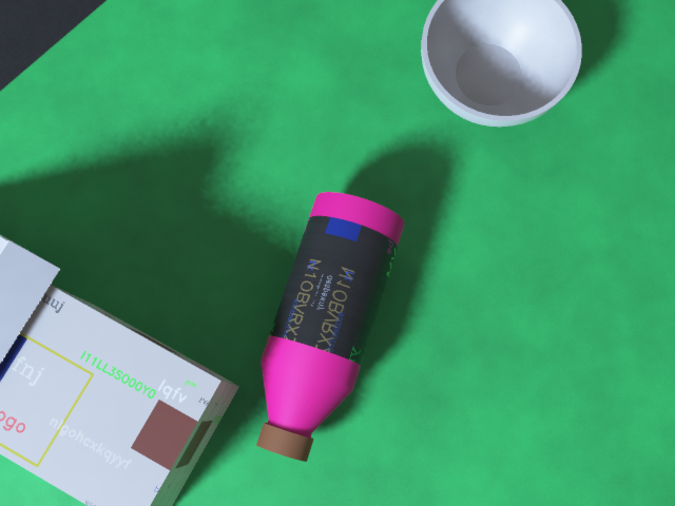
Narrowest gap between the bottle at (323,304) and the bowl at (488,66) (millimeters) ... 76
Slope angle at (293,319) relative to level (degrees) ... 34
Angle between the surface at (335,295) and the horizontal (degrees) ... 6
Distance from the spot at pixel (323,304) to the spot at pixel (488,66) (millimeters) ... 206
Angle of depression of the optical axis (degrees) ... 78
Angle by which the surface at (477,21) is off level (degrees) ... 45
